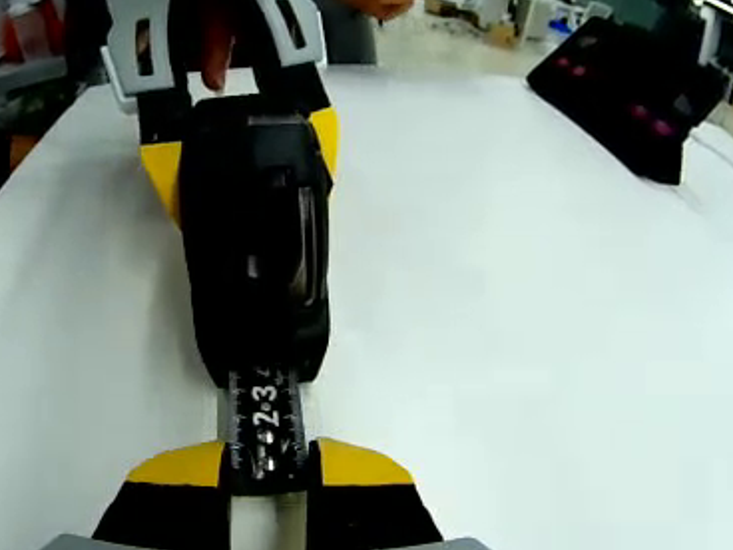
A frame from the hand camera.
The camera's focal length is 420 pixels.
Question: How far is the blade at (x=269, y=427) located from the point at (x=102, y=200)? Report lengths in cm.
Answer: 19.8 cm

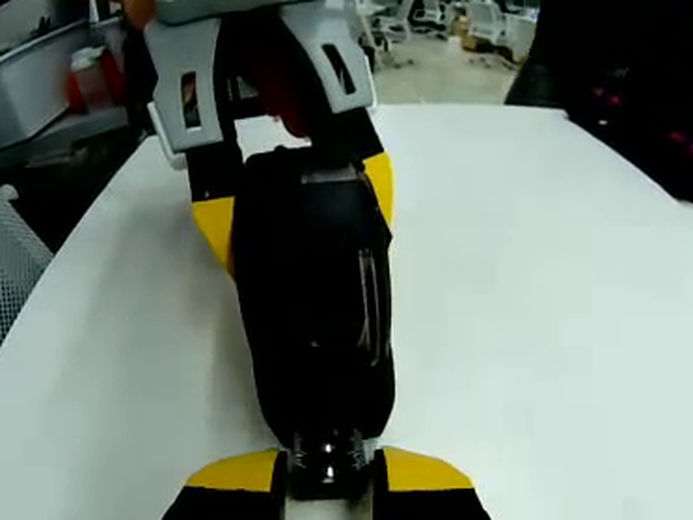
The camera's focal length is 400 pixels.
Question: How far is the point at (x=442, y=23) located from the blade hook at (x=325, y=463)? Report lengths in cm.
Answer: 567.5 cm

